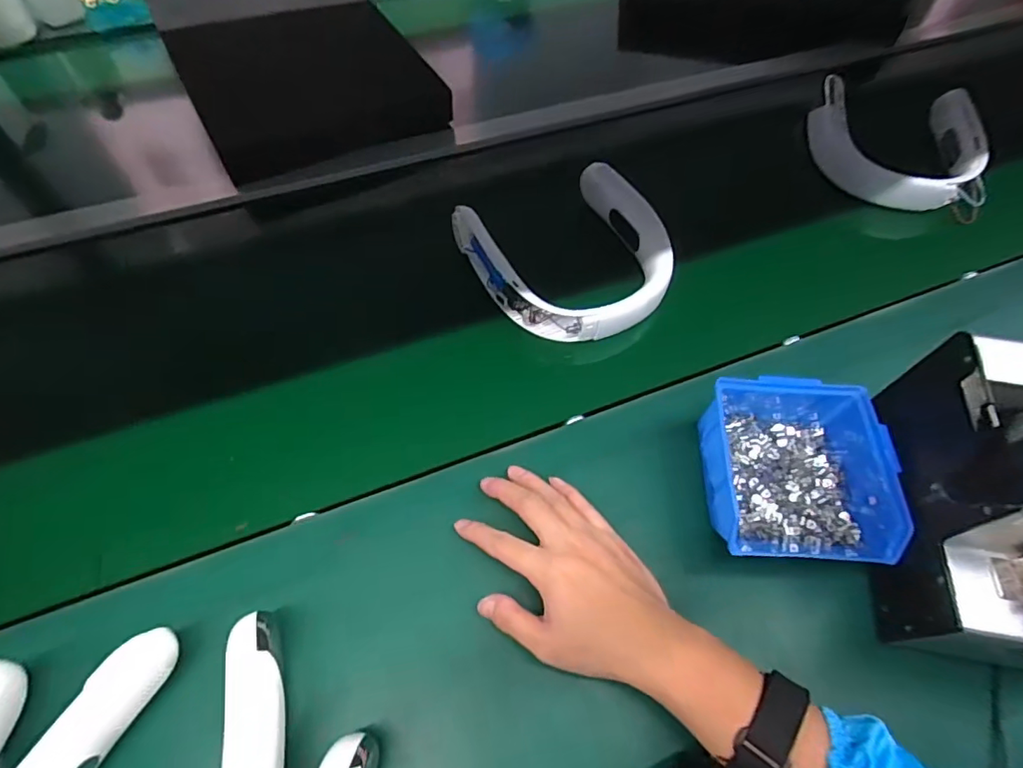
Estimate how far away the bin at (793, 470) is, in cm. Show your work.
Edges: (702, 470), (900, 470)
True span ≈ 15.6 cm
Apparent span = 900 - 702 = 198 px
Focal length ≈ 530 px
Depth = focal length * true span / apparent span = 530 * 15.6 / 198 = 41.8 cm
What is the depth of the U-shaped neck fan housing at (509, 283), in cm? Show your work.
Edges: (482, 286), (666, 228)
True span ≈ 20.2 cm
Apparent span = sqrt((666 - 482)^2 + (286 - 228)^2) = 193 px
Depth = focal length * true span / apparent span = 530 * 20.2 / 193 = 55.5 cm
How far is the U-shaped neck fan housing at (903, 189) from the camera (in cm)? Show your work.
Edges: (808, 148), (989, 148)
True span ≈ 24.0 cm
Apparent span = 989 - 808 = 181 px
Depth = focal length * true span / apparent span = 530 * 24.0 / 181 = 70.3 cm
